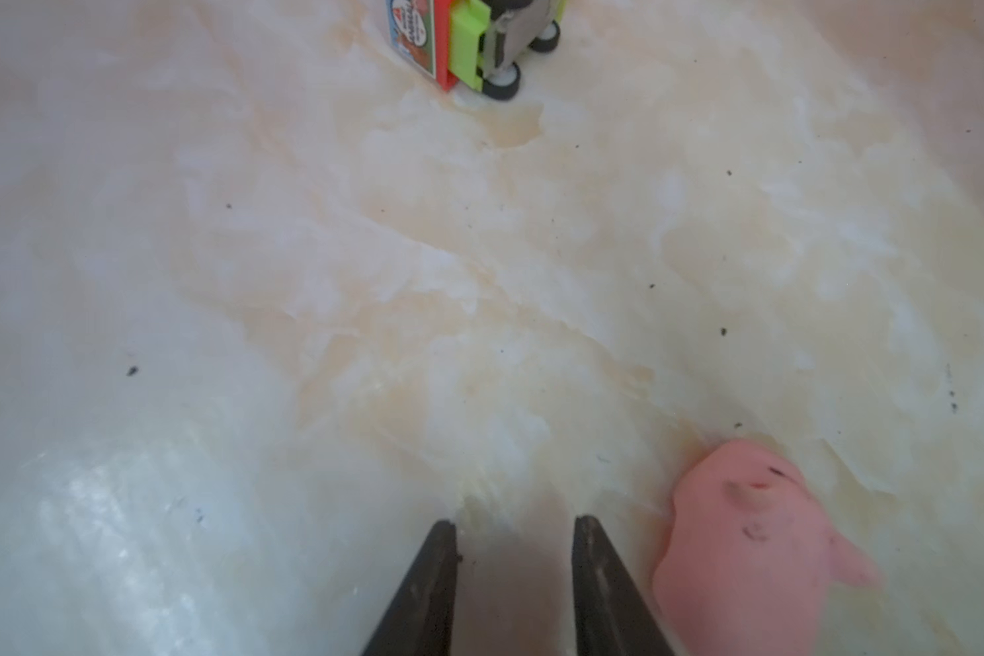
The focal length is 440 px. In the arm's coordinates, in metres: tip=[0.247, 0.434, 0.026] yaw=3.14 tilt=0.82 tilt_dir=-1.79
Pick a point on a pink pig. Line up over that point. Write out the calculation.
Pink pig: pixel (760, 561)
Going straight down, the gripper lands at: (504, 539)
Error right in the image ~ 0.048 m
Error up in the image ~ -0.002 m
Image right, in the arm's axes = (cos(yaw), sin(yaw)) = (cos(3.14), sin(3.14)) = (-1.000, 0.002)
Image up, in the arm's axes = (-sin(yaw), cos(yaw)) = (-0.002, -1.000)
Move = error right * image right + error up * image up = 0.048 * (-1.000, 0.002) + (-0.002) * (-0.002, -1.000) = (-0.048, 0.002) m
Goal = tip + move = (0.247, 0.434) + (-0.048, 0.002) = (0.199, 0.436) m
Length of the move = sqrt((-0.048)**2 + 0.002**2) = 0.048 m
Lined up already (within 0.02 m)? 0.048 >= 0.02, so no
